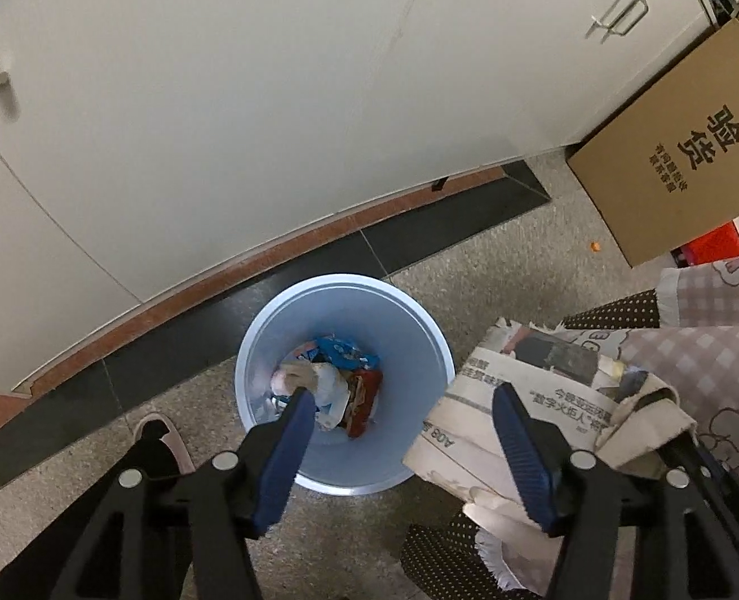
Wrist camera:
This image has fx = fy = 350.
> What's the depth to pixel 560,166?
About 965 mm.
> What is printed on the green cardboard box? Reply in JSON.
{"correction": "The cardboard box is brown, not green", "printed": "dark Chinese characters"}
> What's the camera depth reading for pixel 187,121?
About 250 mm.
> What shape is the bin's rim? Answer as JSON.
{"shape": "round"}
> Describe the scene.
Seen from above, a light-blue bin with some wrappers and other rubbish inside stands on a speckled floor in front of white cabinets. Folded, crumpled newspaper is beside the bin on the right, near patterned fabric and a brown cardboard box. Dark gripper fingers reach in from the bottom, and part of a person's foot shows at the lower left.
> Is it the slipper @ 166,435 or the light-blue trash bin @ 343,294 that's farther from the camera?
The slipper.
